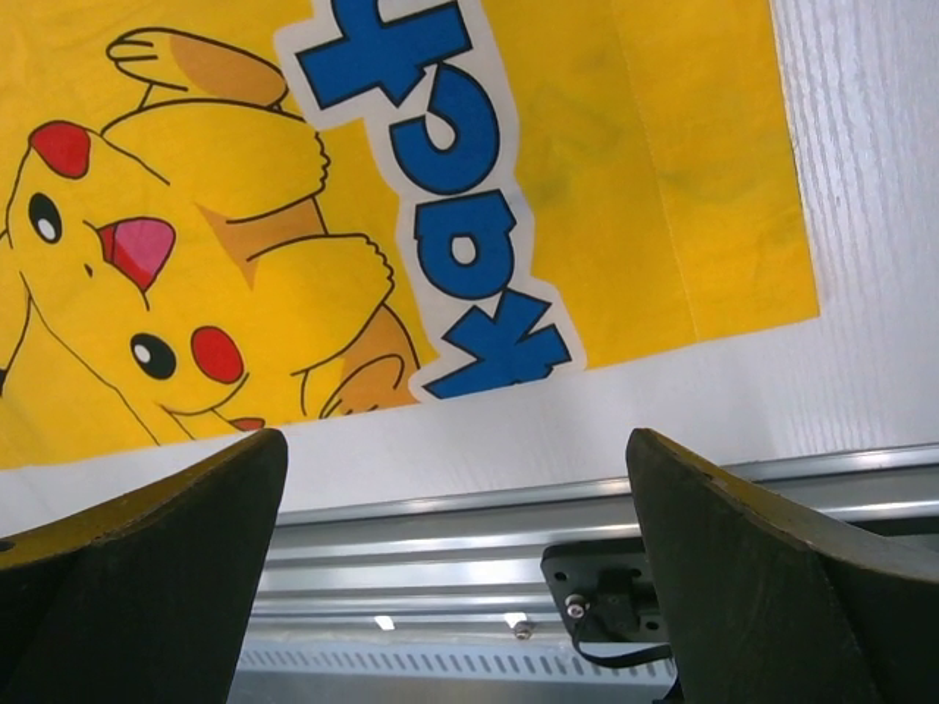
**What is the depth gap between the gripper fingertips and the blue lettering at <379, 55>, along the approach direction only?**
142 millimetres

